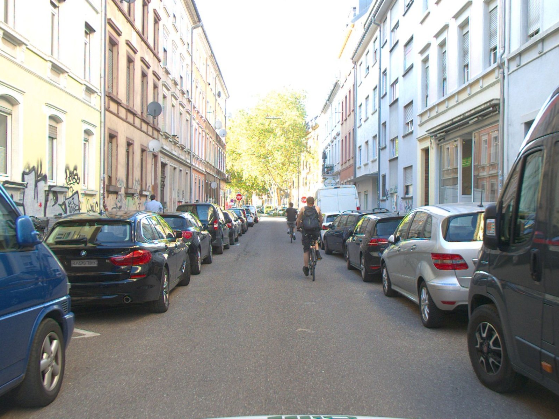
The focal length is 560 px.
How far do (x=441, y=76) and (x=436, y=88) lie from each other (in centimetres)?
45

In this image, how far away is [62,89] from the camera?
51.9 feet

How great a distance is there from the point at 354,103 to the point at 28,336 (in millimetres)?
39557

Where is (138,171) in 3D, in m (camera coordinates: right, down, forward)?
(-6.18, -1.58, 24.77)

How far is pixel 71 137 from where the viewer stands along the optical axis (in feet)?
54.2

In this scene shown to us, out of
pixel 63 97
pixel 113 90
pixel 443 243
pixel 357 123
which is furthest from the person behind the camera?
pixel 357 123

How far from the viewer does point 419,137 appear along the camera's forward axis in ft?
74.0

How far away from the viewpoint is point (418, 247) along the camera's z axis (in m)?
8.15

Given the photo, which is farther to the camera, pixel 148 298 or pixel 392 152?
pixel 392 152

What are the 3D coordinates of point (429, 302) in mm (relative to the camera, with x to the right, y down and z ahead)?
(2059, 1214, 7731)

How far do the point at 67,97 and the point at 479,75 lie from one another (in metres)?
11.8

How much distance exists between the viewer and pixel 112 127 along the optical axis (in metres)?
20.7

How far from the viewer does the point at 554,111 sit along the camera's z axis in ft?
12.9

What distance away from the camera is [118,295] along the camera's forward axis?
752 centimetres

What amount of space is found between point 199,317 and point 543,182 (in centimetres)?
526

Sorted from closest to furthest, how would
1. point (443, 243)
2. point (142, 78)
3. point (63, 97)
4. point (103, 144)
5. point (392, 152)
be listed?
1. point (443, 243)
2. point (63, 97)
3. point (103, 144)
4. point (142, 78)
5. point (392, 152)

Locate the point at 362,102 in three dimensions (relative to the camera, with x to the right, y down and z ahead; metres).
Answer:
(5.53, -6.79, 37.49)

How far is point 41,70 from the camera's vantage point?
47.1ft

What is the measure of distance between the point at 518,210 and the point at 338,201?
2185 cm

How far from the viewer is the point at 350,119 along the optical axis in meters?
43.3

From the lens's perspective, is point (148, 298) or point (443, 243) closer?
point (443, 243)

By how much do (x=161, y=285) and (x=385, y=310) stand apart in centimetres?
345
